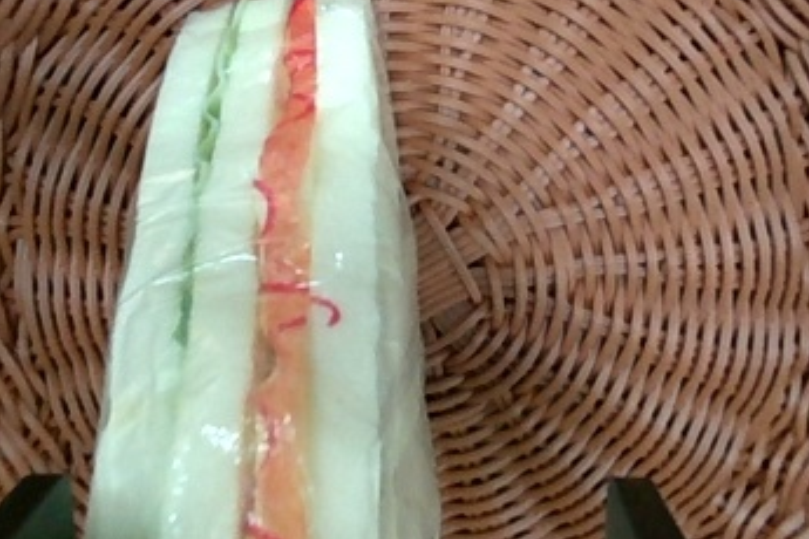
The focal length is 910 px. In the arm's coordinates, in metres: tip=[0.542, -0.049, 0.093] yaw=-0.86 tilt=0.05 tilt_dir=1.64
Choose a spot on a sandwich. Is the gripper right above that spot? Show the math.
Sandwich: at (263, 355)
Where the gripper would land: (347, 490)
Error right in the picture ≈ -0.013 m
Error up in the picture ≈ 0.028 m
Picture right, in the arm's axes = (cos(yaw), sin(yaw)) = (cos(-0.86), sin(-0.86)) = (0.652, -0.758)
Picture up, in the arm's axes = (-sin(yaw), cos(yaw)) = (0.758, 0.652)
Move = error right * picture right + error up * picture up = -0.013 * (0.652, -0.758) + 0.028 * (0.758, 0.652) = (0.013, 0.028) m
Goal = tip + move = (0.542, -0.049) + (0.013, 0.028) = (0.555, -0.021) m
Length of the move = sqrt(0.013^2 + 0.028^2) = 0.031 m
Lined up (within 0.02 m)? 0.031 >= 0.02, so no
